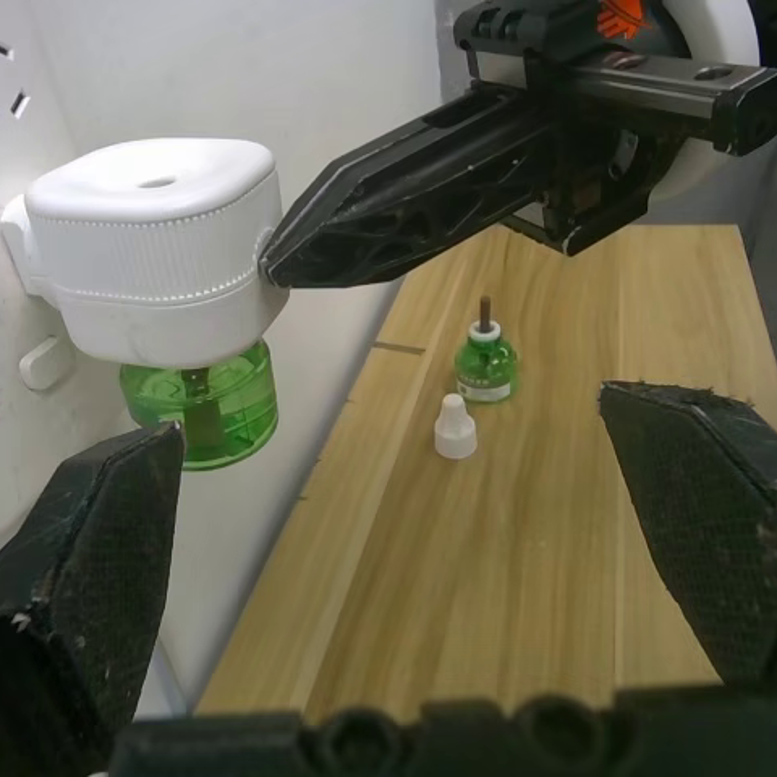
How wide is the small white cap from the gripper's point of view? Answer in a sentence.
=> I'd estimate 1.0 in.
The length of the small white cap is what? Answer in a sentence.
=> It comes to about 1.7 in.
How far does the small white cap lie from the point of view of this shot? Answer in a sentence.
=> I'd say 15.9 in.
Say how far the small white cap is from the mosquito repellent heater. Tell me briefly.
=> Close to 11.8 in.
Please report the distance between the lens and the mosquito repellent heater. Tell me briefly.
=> 5.2 in, roughly.
